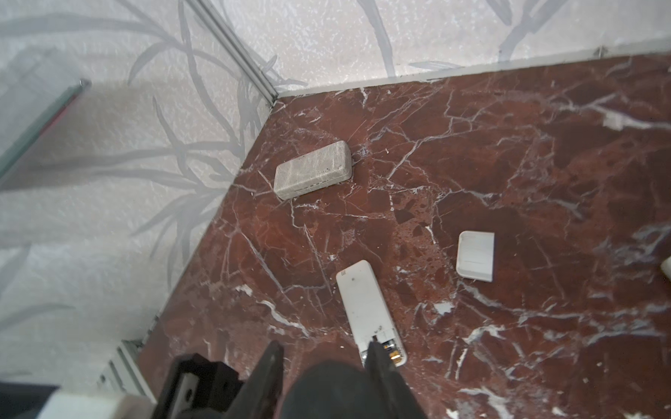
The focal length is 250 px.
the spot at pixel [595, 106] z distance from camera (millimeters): 341
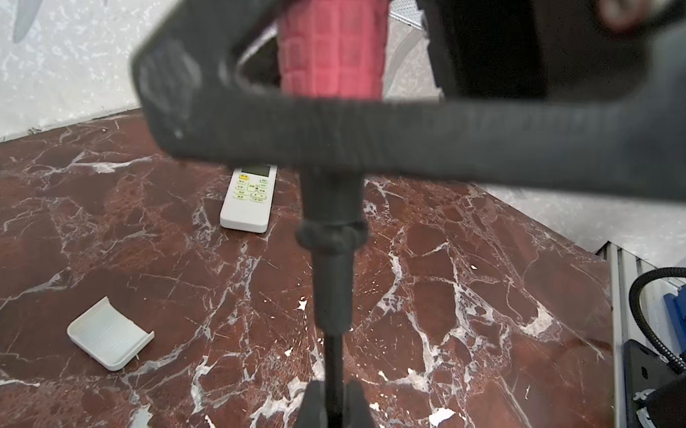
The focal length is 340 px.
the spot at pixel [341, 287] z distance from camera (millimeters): 72
